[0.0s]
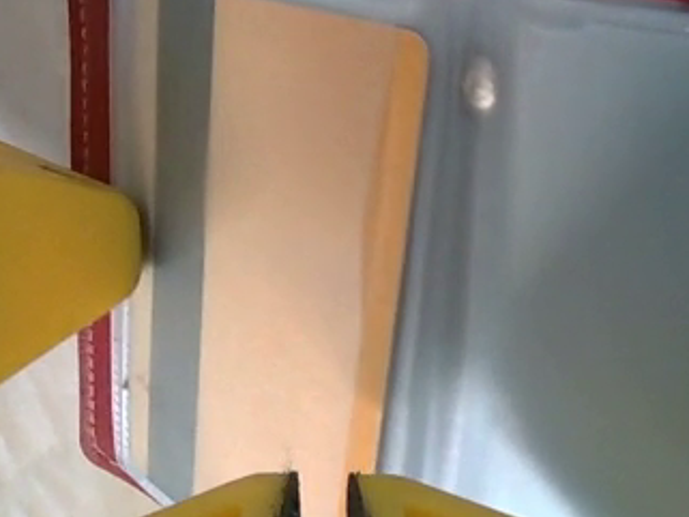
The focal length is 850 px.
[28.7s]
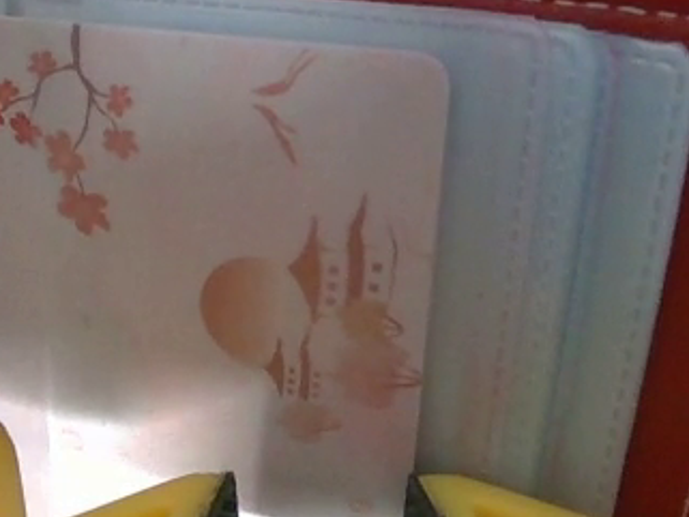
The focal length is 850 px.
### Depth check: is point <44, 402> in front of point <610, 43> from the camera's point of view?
no

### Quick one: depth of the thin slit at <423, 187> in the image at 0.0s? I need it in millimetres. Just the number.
102

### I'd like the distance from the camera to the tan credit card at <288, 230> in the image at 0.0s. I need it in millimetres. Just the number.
119

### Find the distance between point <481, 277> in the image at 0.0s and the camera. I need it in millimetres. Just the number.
101

